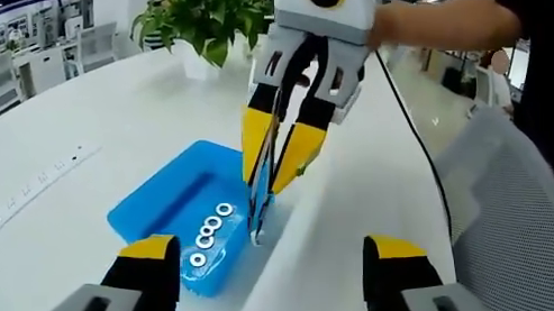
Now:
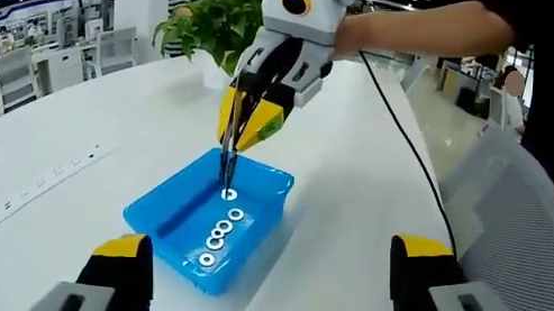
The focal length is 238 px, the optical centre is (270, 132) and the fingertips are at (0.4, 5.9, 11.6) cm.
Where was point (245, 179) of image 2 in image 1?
[230, 169]
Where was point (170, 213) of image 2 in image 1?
[157, 212]
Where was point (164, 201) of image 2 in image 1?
[150, 199]
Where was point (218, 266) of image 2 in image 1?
[210, 266]
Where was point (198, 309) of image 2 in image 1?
out of view
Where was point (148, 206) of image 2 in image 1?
[135, 205]
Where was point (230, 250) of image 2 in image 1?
[222, 249]
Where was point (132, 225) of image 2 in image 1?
[115, 227]
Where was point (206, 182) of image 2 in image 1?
[192, 176]
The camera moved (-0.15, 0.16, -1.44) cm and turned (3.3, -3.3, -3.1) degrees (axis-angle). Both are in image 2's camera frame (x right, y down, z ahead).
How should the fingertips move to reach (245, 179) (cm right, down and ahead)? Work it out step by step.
In image 1: (230, 169)
Lens distortion: small
With the camera's turn undone = (230, 169) rotated by (-3.3, 3.3, 3.1) degrees = (241, 181)
Parallax in x = 241 - 245 = -4 px, too small to triangulate
Depth ≈ 31.5 cm
Right of the camera = (x - centre x) × depth / focal length = (245 - 270) × 31.5 / 238 = -3.3 cm
Down from the camera = (y - centre y) × depth / focal length = (179 - 132) × 31.5 / 238 = 6.2 cm
Offset = (right, down, depth) - fingertips = (-3.3, 6.2, 31.5) - (0.4, 5.9, 11.6) = (-3.7, 0.3, 19.9) cm
If I closed now, would that point be between the fingertips? no
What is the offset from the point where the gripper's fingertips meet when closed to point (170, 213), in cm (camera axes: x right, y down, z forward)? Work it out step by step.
In image 1: (157, 212)
Lens distortion: too large to triangulate
Depth ≈ 25.6 cm
Right of the camera ≈ -12.0 cm
Down from the camera ≈ 9.8 cm
Offset = (right, down, depth) - fingertips = (-12.0, 9.8, 25.6) - (0.4, 5.9, 11.6) = (-12.4, 3.9, 14.0) cm
If I closed now, would that point be between the fingertips? no
